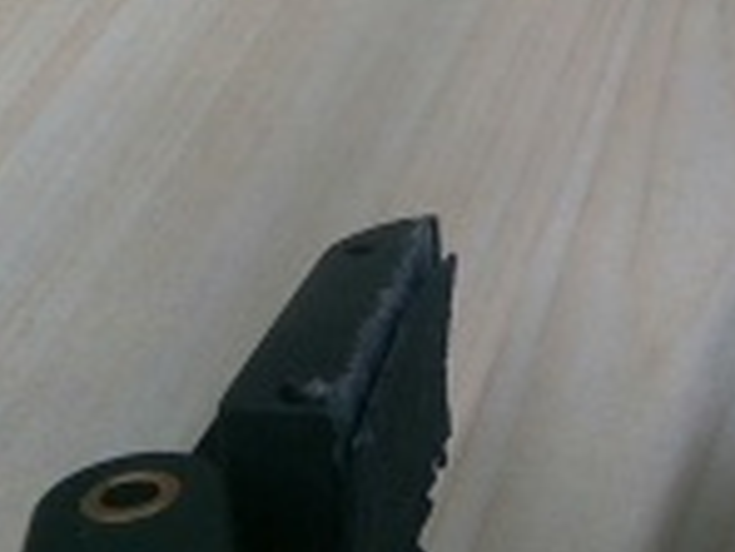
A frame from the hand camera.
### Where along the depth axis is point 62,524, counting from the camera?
0.067 m

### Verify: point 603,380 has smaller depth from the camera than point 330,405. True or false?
false

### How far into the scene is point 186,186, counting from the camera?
0.138 m

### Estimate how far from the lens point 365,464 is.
0.073 m

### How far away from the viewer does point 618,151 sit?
0.138 m

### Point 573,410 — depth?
0.125 m

